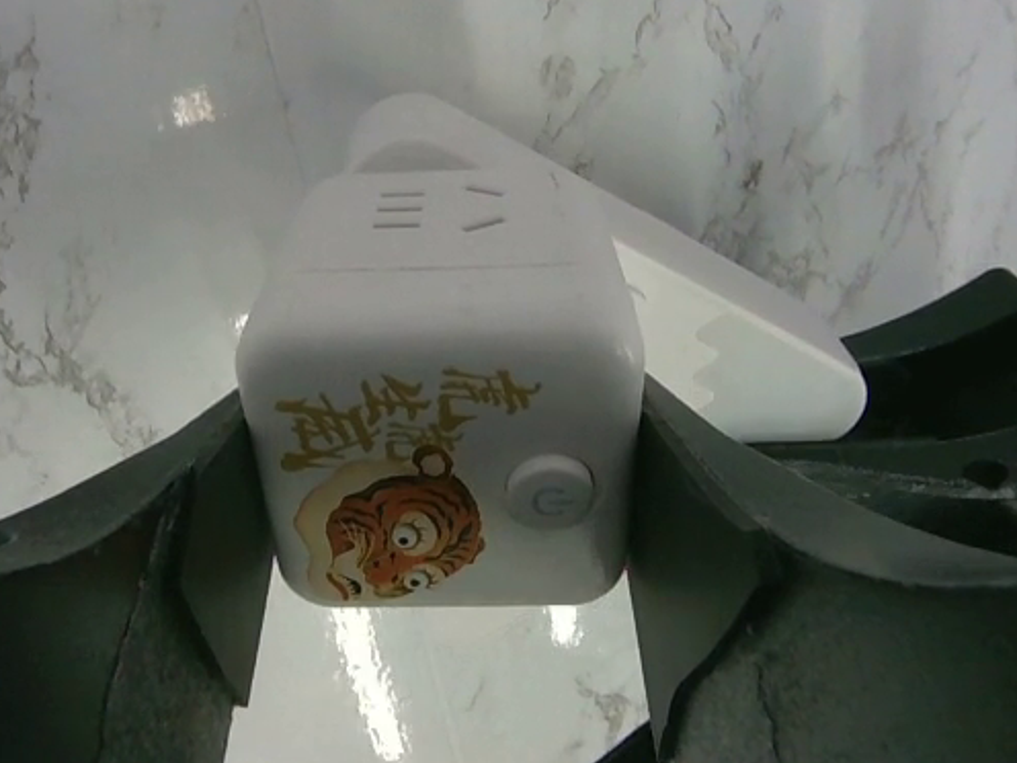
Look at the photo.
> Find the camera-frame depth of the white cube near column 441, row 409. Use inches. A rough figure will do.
4
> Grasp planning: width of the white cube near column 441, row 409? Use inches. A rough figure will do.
2
